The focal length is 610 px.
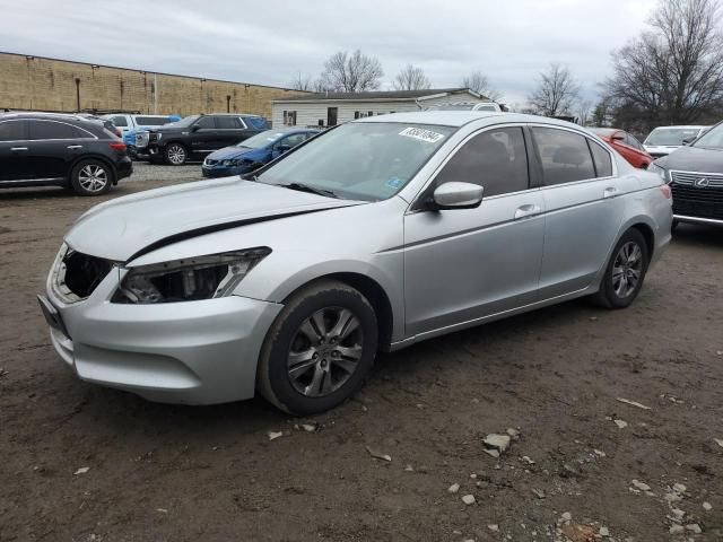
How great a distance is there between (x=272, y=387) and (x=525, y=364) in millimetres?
1845

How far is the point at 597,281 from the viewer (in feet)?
16.0

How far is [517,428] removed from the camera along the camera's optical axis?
321cm

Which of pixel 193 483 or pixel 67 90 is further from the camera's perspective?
pixel 67 90

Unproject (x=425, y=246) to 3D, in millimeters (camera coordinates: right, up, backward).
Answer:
(363, 138, -3486)

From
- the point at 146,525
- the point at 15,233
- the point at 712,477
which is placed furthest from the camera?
the point at 15,233

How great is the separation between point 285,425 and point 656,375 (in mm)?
2440

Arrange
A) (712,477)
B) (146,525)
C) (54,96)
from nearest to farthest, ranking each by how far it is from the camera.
1. (146,525)
2. (712,477)
3. (54,96)

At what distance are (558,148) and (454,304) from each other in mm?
1676

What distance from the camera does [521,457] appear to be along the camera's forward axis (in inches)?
116

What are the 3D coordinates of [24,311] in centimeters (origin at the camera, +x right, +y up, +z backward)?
(-266, -32, -483)

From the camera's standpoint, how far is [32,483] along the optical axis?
2.64 m

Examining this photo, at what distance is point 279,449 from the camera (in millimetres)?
2945

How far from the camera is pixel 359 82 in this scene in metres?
76.9

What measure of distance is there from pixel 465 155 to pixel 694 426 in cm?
202

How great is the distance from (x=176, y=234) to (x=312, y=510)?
1.41m

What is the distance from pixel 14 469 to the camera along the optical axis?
2740 mm

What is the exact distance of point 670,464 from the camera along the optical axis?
293 cm

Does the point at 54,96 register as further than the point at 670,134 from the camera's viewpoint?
Yes

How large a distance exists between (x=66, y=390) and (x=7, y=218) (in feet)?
23.4

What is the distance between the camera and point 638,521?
251cm

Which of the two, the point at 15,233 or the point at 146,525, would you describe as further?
the point at 15,233

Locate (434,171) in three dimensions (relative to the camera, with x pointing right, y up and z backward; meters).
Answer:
(0.44, 0.60, -3.66)
